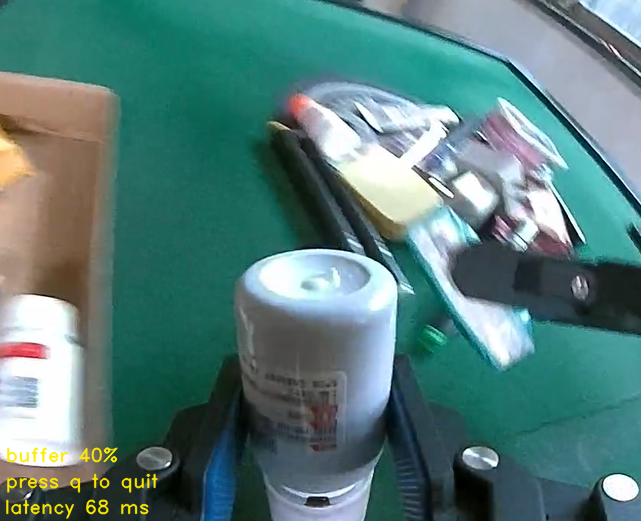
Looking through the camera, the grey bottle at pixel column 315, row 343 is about 0.09 m away.
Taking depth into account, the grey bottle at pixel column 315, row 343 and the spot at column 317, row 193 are 0.21 m apart.
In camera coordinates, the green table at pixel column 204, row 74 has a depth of 0.37 m.
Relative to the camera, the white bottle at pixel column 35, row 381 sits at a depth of 0.13 m.
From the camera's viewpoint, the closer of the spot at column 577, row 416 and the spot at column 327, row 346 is the spot at column 327, row 346.
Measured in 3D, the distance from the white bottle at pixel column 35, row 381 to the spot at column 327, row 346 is 0.11 m.
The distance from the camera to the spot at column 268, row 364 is 0.09 m.
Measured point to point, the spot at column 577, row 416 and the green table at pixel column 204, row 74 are 0.39 m apart.
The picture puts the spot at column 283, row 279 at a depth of 0.10 m.
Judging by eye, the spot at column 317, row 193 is 0.29 m from the camera.
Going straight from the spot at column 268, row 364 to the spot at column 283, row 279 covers 0.02 m.
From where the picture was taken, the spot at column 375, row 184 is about 0.30 m away.
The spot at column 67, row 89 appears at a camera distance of 0.24 m.
